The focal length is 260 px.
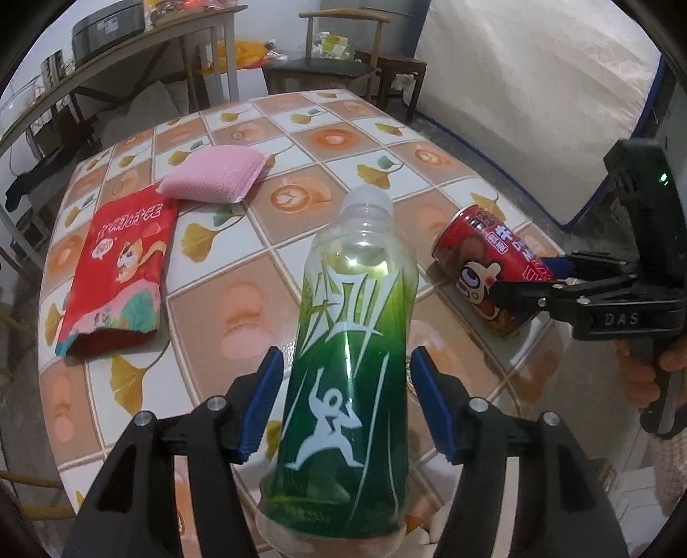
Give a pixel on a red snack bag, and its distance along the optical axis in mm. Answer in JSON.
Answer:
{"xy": [118, 271], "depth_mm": 181}

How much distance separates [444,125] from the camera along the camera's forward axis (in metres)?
1.42

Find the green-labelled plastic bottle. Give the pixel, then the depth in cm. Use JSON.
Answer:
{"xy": [350, 365], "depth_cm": 8.4}

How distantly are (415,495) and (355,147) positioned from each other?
0.37 metres

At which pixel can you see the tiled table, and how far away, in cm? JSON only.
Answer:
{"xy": [301, 142], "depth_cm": 31.3}

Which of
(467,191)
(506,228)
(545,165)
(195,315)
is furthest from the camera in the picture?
(545,165)

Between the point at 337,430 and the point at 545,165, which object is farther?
the point at 545,165

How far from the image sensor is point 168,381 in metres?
0.15

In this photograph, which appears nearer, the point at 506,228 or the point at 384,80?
the point at 506,228

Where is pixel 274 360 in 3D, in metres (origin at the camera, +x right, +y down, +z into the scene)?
(-0.027, 0.027, 0.097)

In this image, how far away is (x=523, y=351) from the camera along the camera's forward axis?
7.22 inches

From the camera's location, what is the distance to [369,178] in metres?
0.28

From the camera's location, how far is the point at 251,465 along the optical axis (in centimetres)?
13.0

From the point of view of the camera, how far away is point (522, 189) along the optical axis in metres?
1.20

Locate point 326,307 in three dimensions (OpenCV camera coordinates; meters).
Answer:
(-0.006, 0.007, 0.098)

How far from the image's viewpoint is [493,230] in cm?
15.5

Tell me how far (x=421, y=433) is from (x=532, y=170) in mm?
1555

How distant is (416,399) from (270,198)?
22.0 cm

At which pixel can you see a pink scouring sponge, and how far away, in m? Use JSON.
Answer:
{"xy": [215, 178], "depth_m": 0.215}

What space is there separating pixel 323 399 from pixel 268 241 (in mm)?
170

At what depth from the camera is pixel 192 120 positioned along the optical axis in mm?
361
